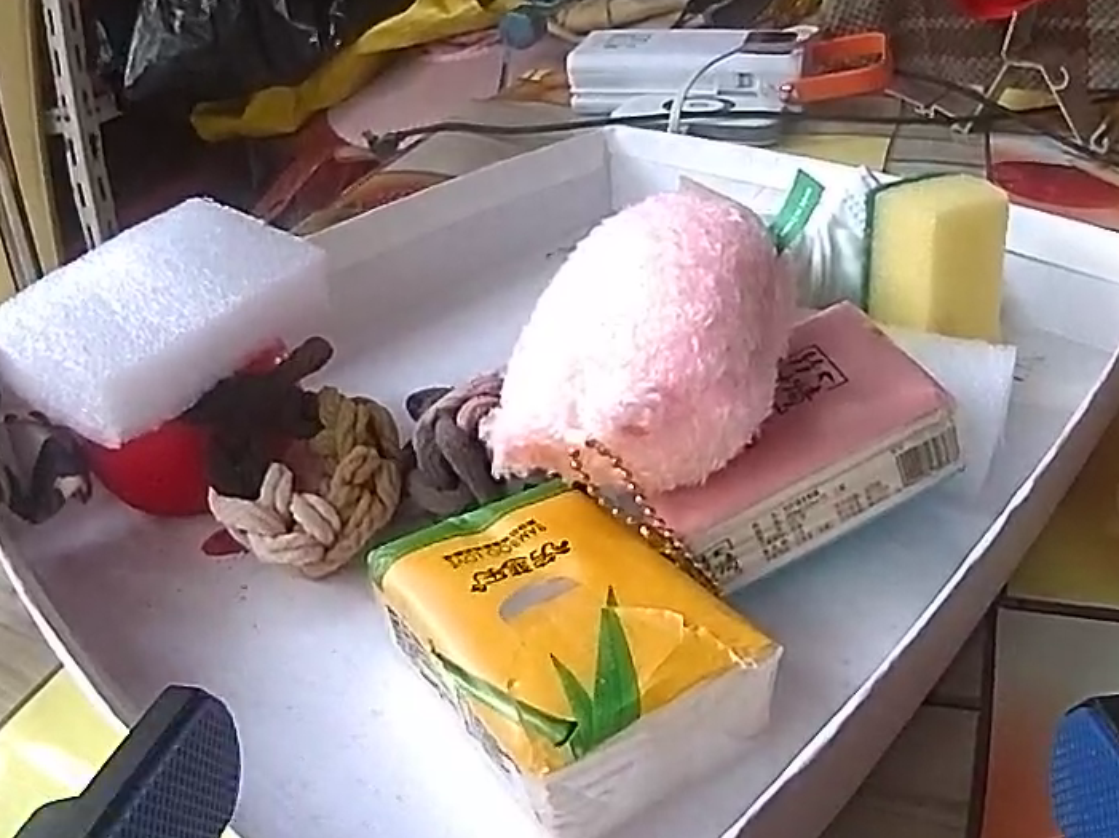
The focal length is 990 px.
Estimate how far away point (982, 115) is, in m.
0.530
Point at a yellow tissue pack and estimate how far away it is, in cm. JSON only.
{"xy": [569, 645], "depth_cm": 17.0}
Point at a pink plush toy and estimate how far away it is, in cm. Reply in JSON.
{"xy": [648, 342], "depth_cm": 18.3}
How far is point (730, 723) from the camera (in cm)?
17.5
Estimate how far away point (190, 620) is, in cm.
22.1
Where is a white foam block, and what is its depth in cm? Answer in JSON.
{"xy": [154, 316], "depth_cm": 21.6}
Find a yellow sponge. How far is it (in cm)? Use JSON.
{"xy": [937, 252], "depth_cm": 27.0}
